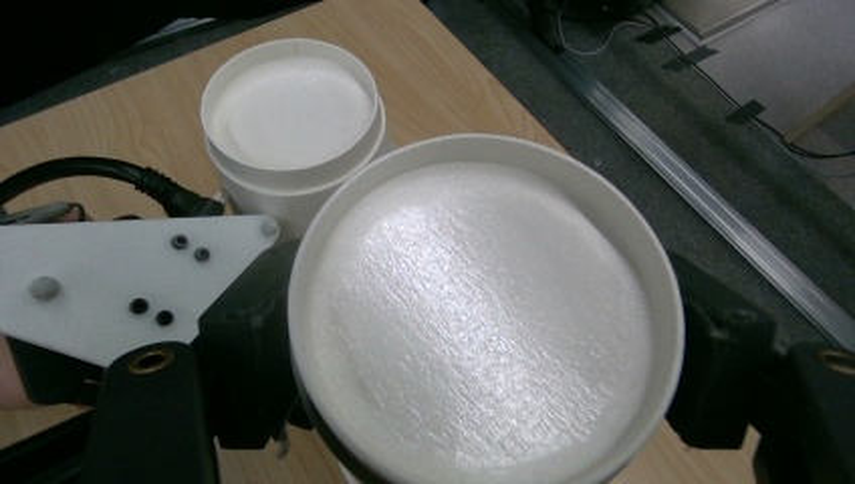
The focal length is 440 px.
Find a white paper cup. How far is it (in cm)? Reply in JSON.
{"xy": [293, 105], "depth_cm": 15.5}
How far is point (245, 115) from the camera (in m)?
0.151
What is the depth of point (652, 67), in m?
1.419
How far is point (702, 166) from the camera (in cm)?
126.0
